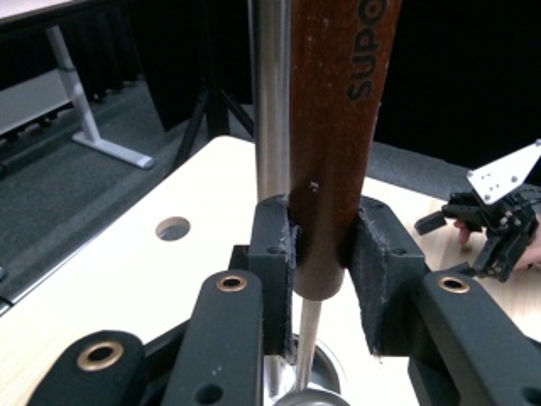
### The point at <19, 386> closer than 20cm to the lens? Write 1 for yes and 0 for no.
0

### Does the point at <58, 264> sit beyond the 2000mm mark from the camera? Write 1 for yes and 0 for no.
0

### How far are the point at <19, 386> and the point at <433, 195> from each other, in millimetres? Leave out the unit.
1517

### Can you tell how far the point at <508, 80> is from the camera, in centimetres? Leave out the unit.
103.1

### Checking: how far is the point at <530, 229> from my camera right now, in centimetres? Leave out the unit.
39.7

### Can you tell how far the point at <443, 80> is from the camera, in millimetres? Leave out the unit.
1141

